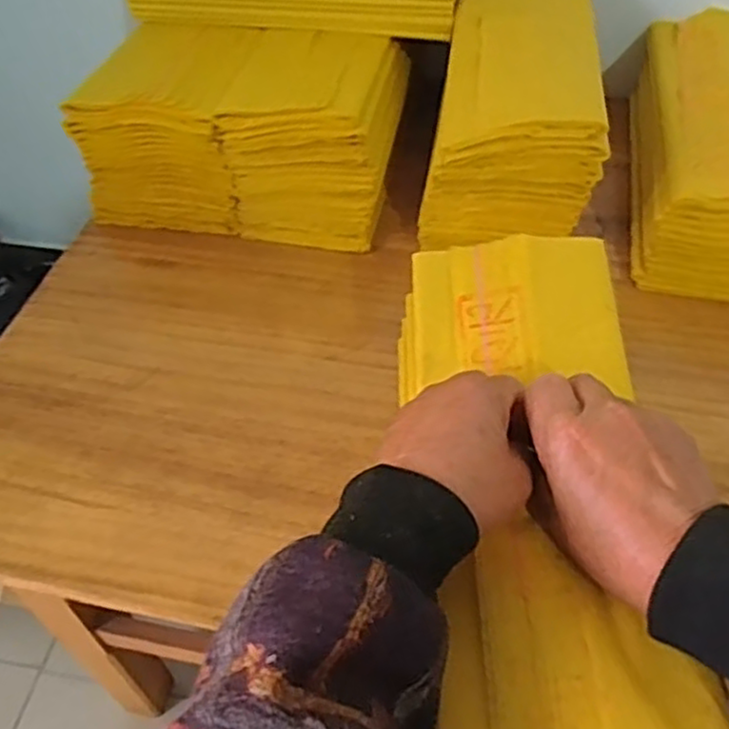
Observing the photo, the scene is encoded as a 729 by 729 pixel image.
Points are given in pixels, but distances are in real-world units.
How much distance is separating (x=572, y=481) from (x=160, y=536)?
0.275 metres

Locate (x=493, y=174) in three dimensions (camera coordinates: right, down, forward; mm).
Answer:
(98, -145, 546)

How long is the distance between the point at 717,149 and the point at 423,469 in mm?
447

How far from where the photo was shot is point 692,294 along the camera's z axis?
58.8 cm

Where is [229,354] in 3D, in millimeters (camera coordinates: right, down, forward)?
(-107, -8, 566)

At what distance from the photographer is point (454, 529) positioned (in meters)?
0.289

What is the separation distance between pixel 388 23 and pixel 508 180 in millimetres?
226

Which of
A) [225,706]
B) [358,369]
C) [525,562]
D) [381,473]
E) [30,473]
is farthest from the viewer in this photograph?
[358,369]

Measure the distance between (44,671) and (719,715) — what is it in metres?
0.791

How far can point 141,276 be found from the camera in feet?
2.035

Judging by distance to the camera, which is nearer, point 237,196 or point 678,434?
point 678,434

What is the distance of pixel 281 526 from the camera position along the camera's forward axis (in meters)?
0.465

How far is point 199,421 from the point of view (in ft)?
1.714

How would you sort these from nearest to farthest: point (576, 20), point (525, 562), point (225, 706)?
point (225, 706) → point (525, 562) → point (576, 20)

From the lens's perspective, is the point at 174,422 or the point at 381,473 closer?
the point at 381,473

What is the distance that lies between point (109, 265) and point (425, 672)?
48.3 cm

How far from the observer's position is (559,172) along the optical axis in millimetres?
538

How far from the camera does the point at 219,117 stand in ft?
1.858

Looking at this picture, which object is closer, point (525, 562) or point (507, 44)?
point (525, 562)

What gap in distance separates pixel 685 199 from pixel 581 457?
33.4 centimetres

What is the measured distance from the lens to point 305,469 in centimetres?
49.2

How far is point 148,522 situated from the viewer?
1.540 ft

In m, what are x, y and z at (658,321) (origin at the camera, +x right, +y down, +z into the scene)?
(0.241, -0.036, 0.586)
